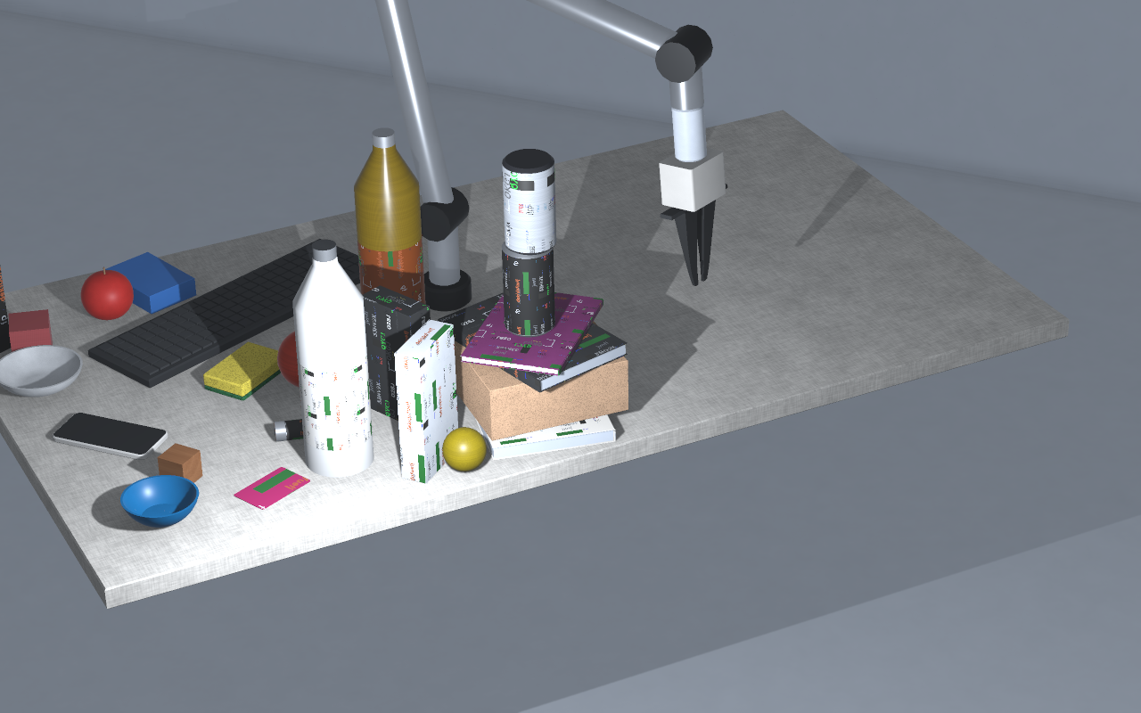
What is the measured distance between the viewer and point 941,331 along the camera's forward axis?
3.766 m

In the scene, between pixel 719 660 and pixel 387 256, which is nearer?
pixel 387 256

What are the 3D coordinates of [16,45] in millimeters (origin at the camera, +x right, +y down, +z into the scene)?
(-1437, -808, 7068)

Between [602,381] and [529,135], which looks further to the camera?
[529,135]

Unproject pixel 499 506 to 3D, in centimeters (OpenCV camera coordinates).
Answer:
(-13.3, 28.3, 512.8)

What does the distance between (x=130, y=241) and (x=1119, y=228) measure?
2203mm

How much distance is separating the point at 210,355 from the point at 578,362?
1.842 ft

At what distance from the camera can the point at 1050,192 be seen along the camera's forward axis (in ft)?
20.384

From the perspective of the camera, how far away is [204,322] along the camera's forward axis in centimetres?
379.5

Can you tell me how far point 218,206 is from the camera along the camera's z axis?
245.65 inches

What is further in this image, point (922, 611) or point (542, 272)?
point (922, 611)

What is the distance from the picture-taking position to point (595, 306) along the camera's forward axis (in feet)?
11.803

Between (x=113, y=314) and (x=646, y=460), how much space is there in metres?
1.666

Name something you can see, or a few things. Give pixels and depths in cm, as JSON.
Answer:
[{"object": "block", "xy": [29, 329], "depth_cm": 371.2}, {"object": "card", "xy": [272, 487], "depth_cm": 345.1}]

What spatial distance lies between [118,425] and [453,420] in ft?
1.482

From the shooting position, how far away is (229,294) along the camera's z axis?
12.675 ft

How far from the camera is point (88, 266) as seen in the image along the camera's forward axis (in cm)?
599.9

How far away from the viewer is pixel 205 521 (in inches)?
133.40
